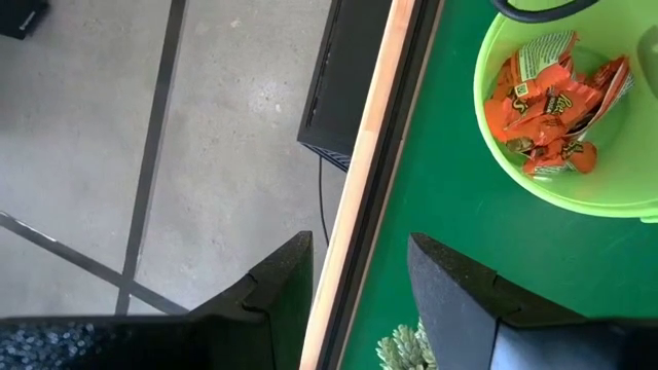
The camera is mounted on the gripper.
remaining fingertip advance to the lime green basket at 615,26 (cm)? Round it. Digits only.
16
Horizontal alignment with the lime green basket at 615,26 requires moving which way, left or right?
right
